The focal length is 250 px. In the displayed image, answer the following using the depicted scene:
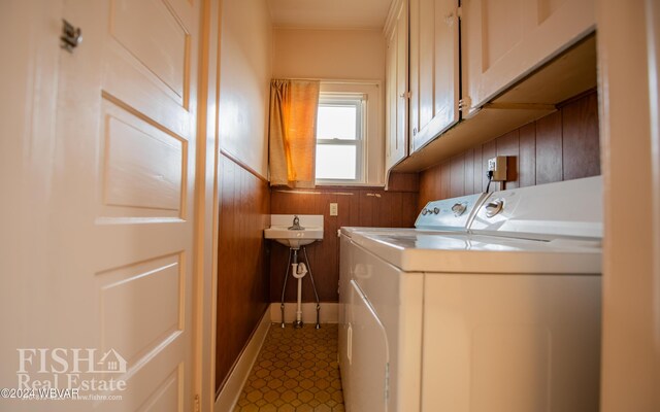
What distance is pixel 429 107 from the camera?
126cm

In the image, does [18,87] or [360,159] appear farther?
[360,159]

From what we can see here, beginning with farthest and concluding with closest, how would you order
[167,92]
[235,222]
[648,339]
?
1. [235,222]
2. [167,92]
3. [648,339]

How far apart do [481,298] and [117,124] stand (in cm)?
83

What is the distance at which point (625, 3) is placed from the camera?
0.29 metres

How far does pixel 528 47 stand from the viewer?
2.15ft

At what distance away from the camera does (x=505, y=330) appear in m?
0.43

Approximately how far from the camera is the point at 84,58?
467mm

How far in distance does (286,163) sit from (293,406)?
1687mm

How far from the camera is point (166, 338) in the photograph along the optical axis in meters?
0.75

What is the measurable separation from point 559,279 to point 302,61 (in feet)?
8.14

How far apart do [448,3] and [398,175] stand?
53.5 inches

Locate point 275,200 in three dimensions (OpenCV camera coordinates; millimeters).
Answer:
(-496, -52, 2256)

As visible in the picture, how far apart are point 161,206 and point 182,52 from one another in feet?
1.72

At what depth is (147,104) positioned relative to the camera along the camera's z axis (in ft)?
2.14

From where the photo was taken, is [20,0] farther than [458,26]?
No

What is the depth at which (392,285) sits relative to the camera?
1.59 ft

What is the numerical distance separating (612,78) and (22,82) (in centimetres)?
82

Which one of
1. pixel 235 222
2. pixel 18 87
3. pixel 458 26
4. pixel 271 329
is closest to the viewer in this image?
pixel 18 87

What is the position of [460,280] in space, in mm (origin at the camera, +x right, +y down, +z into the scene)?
(232, 133, 437)

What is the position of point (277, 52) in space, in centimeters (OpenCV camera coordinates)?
(-49, -144, 229)

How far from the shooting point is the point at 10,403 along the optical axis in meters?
0.38

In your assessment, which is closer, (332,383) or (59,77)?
(59,77)
